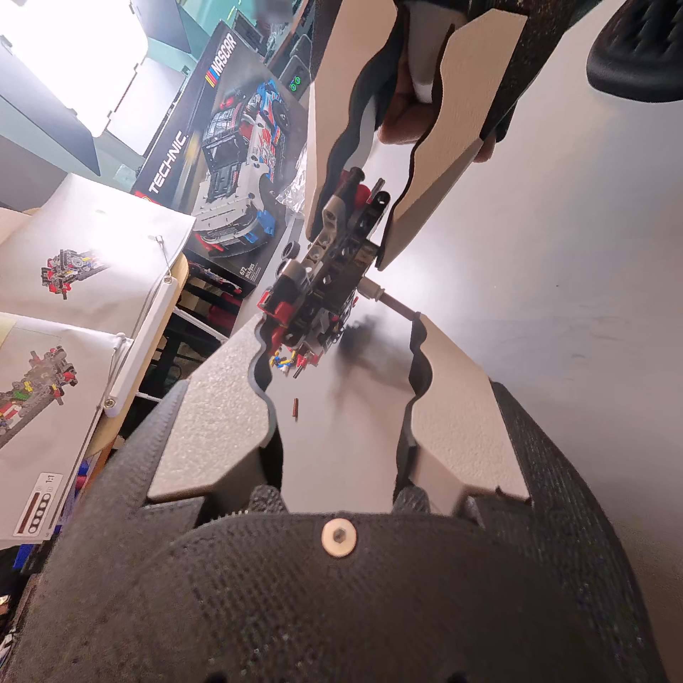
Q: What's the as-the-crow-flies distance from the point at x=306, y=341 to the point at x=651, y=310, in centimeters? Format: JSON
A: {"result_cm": 19.1}
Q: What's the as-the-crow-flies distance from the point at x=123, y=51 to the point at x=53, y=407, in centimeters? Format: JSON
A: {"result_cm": 60.1}
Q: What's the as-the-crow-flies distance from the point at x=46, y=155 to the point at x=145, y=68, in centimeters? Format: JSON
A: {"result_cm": 368.0}
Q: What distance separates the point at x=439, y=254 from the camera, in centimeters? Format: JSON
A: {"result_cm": 28.4}
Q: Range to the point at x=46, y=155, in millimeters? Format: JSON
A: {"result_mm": 2835}
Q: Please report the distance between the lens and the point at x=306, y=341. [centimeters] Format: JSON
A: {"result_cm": 16.6}
